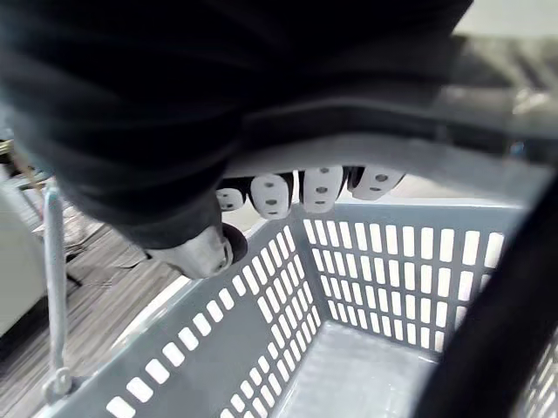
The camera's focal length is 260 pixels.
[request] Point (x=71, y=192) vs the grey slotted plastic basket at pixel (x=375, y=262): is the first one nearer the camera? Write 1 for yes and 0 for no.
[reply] 1
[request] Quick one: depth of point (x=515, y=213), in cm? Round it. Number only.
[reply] 17
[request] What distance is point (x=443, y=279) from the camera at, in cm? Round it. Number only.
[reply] 23
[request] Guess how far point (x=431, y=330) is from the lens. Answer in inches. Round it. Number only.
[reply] 10
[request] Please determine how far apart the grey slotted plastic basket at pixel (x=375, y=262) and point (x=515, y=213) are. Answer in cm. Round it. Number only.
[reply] 12
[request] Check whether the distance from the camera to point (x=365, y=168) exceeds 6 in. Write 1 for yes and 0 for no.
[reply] 0
